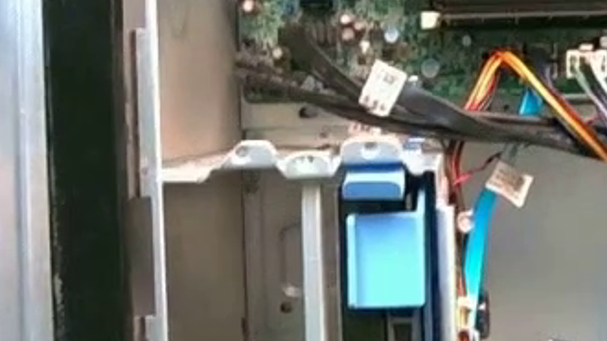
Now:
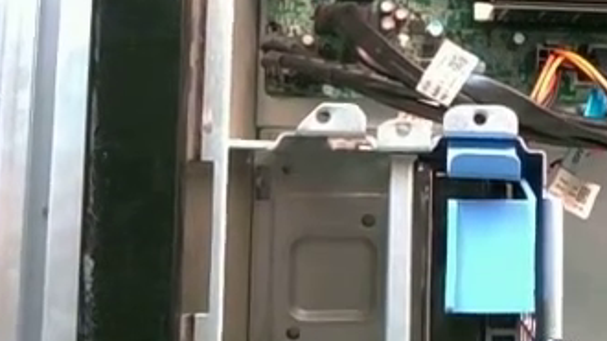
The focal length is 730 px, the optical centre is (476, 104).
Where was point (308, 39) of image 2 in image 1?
[277, 52]
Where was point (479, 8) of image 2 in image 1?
[425, 17]
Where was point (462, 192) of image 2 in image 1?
[363, 207]
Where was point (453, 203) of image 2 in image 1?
[351, 218]
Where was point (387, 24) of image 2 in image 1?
[347, 35]
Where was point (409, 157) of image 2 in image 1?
[314, 182]
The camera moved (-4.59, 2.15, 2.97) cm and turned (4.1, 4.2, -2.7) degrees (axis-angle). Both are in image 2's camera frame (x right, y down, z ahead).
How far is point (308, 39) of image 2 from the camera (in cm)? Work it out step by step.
Match in image 1: (277, 52)
Lens distortion: small
Without the rotation = (277, 52) rotated by (-4.1, -4.2, 2.7) degrees = (220, 93)
Parallax in x = 220 - 308 = -88 px
Pixels from centre = 220 - 476 = -256 px
Depth = (focal length · move right - pixels from centre · move ahead) / parallax = (730 · (-4.59) - (-256) · 2.97) / (-88) = (-3350.7 - (-760.32)) / (-88) = -2590.38 / (-88) = 29.4 cm
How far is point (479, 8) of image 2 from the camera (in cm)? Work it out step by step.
Match in image 1: (425, 17)
Lens distortion: small
Without the rotation = (425, 17) rotated by (-4.1, -4.2, 2.7) degrees = (374, 66)
Parallax in x = 374 - 479 = -105 px
Pixels from centre = 374 - 476 = -102 px
Depth = (focal length · move right - pixels from centre · move ahead) / parallax = (730 · (-4.59) - (-102) · 2.97) / (-105) = (-3350.7 - (-302.94)) / (-105) = -3047.76 / (-105) = 29.0 cm
